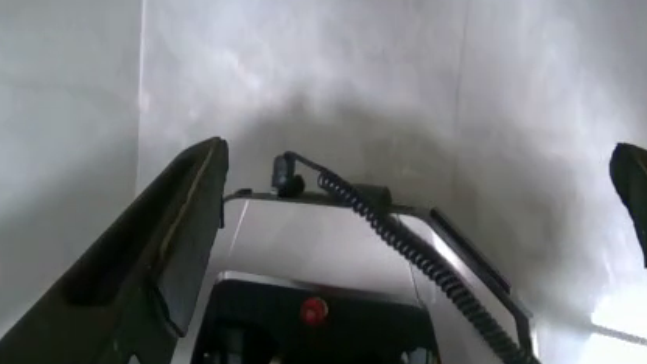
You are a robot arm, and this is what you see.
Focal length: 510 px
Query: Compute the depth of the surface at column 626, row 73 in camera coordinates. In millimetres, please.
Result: approximately 623mm
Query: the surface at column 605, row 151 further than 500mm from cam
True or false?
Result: true
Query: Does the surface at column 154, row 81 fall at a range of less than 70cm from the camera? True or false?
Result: false
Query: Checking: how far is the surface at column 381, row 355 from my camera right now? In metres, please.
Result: approximately 0.531m
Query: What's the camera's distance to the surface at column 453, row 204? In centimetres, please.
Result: approximately 73.2cm
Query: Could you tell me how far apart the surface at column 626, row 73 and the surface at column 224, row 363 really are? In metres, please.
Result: approximately 0.613m
